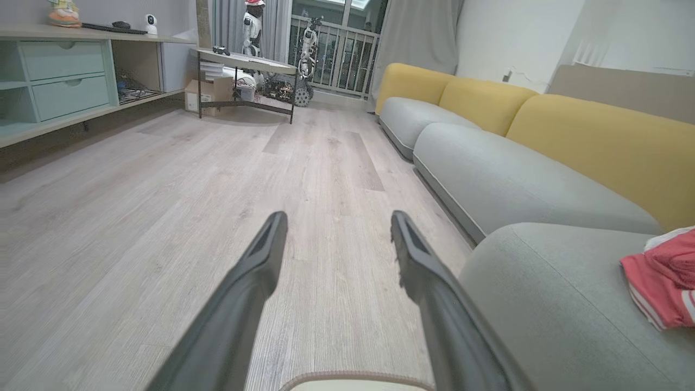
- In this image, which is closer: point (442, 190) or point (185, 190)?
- Point (185, 190).
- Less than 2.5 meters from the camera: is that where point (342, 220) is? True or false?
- True.
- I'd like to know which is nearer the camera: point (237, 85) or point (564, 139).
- Point (564, 139).
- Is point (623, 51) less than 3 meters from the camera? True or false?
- True.
